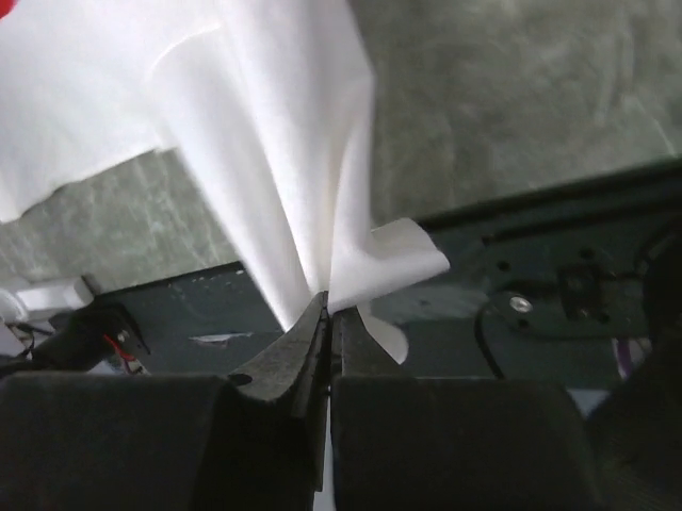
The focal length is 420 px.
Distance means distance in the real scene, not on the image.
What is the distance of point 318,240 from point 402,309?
14.9 centimetres

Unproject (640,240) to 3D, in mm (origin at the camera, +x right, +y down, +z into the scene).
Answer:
(132, -6, 188)

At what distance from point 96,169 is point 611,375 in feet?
1.345

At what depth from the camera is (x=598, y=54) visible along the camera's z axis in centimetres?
16.7

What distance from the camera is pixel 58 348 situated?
0.473 m

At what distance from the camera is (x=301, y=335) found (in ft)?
0.339

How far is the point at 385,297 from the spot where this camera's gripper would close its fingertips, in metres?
0.138

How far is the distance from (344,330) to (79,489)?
0.080 metres

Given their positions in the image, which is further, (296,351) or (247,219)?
(247,219)

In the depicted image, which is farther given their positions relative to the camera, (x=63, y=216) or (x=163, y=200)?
(x=63, y=216)

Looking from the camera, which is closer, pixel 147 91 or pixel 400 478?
pixel 400 478

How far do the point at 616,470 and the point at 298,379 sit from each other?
0.097 metres

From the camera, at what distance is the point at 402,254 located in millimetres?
148

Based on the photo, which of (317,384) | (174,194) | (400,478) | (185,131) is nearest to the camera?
(400,478)

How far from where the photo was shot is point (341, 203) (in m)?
0.144

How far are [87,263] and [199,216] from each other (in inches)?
8.40

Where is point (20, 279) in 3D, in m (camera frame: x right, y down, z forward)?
(-0.441, 0.035, 0.556)

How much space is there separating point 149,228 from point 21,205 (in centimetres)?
19.0

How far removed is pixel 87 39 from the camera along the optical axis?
277 millimetres

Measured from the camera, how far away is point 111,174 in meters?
0.348

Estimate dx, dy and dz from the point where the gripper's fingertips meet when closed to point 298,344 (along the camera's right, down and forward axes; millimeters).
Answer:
(-6, 3, -52)

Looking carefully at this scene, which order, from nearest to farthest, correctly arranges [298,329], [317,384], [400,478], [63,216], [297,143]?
[400,478]
[317,384]
[298,329]
[297,143]
[63,216]

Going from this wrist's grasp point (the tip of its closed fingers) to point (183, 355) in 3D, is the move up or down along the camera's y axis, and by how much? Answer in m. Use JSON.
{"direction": "down", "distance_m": 0.095}

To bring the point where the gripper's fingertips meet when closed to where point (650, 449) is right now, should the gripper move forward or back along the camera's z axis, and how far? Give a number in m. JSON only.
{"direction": "back", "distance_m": 0.046}

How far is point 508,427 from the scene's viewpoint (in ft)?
0.103

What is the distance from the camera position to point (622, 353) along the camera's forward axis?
0.232m

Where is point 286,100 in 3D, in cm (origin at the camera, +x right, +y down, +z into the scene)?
(-2.7, -6.6, 18.1)
